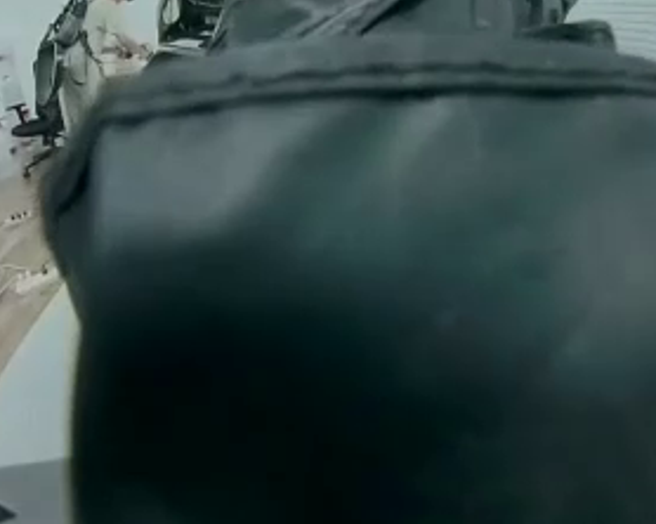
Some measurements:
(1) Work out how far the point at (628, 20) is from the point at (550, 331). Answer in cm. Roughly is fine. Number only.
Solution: 95
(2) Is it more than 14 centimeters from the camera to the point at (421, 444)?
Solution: no
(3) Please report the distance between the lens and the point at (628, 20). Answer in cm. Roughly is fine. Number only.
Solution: 52
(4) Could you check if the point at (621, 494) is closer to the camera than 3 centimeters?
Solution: no
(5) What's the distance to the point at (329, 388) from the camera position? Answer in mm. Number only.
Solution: 80
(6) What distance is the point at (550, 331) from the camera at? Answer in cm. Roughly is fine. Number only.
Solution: 7
